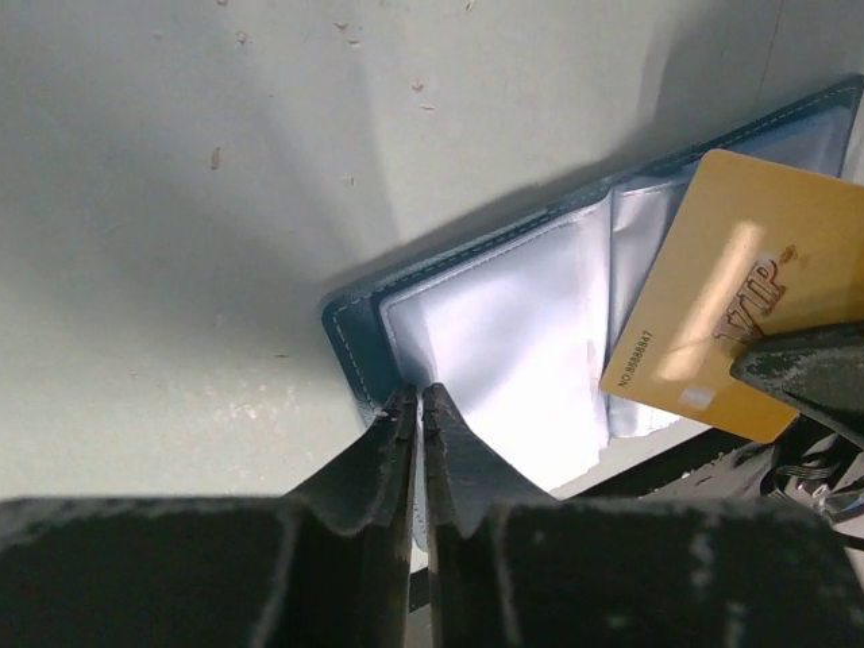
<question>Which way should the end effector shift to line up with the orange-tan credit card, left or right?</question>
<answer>Right.</answer>
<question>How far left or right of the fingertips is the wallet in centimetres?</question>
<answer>1.9cm to the right.</answer>
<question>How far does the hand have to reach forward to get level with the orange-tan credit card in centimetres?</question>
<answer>2.3cm.</answer>
